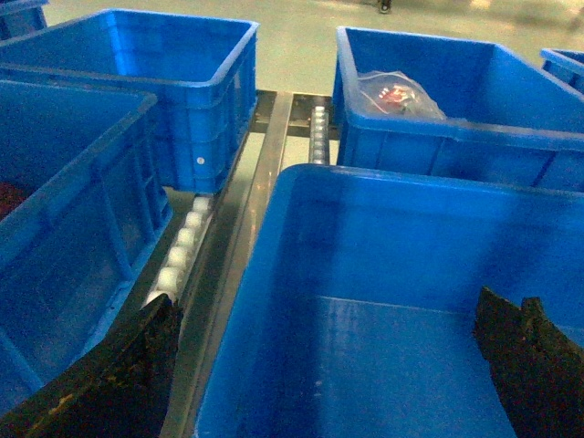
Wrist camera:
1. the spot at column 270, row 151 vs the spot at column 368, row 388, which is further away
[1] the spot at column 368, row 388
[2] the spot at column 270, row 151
[2]
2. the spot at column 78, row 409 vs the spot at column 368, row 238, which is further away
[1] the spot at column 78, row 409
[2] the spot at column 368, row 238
[2]
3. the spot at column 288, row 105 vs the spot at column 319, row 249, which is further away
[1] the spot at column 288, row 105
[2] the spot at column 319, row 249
[1]
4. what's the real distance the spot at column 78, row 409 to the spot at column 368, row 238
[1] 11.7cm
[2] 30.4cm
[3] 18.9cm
[2]
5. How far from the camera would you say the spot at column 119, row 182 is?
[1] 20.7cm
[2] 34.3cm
[2]
